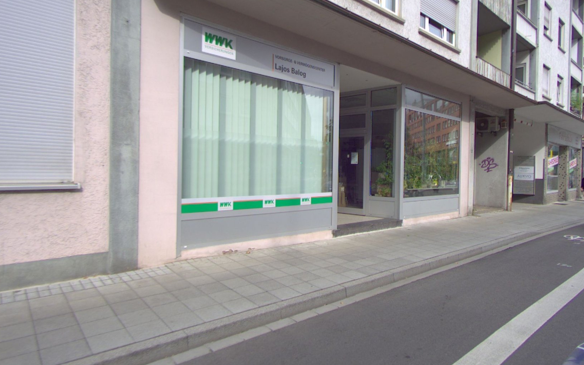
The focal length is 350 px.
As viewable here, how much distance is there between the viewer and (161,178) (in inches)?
193

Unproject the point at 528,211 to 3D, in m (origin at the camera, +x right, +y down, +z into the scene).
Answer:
(8.55, 1.01, 12.55)

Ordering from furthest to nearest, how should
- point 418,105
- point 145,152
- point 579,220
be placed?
point 579,220 > point 418,105 > point 145,152

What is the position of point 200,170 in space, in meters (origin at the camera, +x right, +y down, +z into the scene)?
(-1.38, -0.18, 5.43)

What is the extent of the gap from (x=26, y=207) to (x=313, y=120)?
461cm

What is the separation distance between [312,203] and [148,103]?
3298mm

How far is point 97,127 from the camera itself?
4.42 m

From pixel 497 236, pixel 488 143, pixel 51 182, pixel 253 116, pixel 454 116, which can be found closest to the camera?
pixel 51 182

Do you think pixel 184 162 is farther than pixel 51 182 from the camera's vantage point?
Yes

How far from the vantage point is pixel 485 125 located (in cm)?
1336

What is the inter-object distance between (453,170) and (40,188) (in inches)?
395

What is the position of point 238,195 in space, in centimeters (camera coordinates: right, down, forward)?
(-84, 21, 569)

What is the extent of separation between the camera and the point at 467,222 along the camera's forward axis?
9331 mm

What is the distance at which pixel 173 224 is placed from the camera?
16.4 feet

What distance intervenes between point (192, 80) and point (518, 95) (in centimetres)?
1071

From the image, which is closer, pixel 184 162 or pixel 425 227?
pixel 184 162

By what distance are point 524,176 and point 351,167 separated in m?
9.09

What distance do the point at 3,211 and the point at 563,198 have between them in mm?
22522

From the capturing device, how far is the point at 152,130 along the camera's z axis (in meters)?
4.80

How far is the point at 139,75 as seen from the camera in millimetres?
4606

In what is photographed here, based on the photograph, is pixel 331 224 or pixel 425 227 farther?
pixel 425 227

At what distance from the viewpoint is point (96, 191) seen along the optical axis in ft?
14.6

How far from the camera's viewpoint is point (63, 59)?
422 cm
